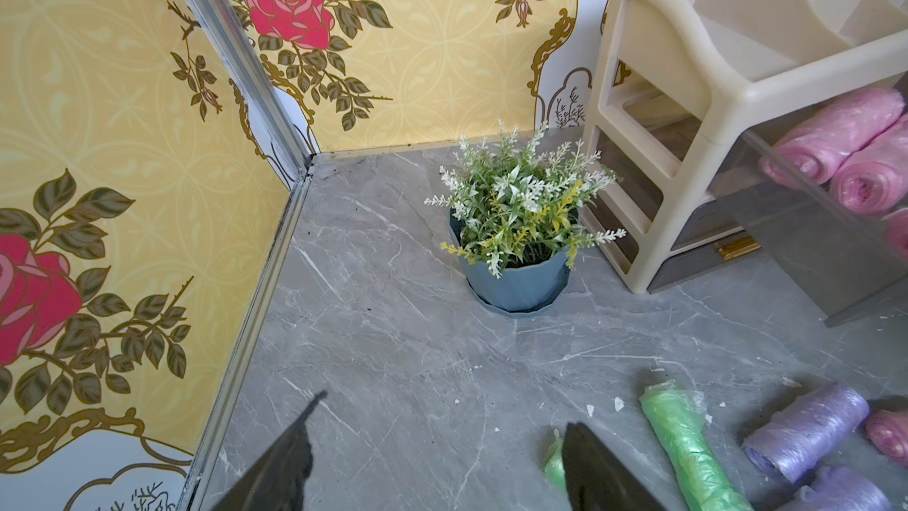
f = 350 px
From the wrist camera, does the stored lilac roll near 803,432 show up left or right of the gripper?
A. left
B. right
B

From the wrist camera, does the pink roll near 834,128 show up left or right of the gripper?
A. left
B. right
B

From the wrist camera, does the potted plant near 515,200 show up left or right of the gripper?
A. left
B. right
B

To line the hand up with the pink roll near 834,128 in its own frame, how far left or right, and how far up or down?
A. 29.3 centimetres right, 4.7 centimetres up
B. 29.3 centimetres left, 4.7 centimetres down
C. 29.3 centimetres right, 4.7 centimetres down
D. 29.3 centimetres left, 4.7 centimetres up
A

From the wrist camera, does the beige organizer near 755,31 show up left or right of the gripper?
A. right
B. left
A

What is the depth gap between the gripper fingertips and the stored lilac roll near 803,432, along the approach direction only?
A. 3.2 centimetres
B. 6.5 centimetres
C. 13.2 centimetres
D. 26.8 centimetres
C

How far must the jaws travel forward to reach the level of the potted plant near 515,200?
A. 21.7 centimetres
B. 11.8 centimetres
A

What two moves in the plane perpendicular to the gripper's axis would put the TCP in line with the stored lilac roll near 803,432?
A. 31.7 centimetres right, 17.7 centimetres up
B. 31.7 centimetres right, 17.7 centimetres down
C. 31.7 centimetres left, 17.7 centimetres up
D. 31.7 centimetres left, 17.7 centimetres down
B

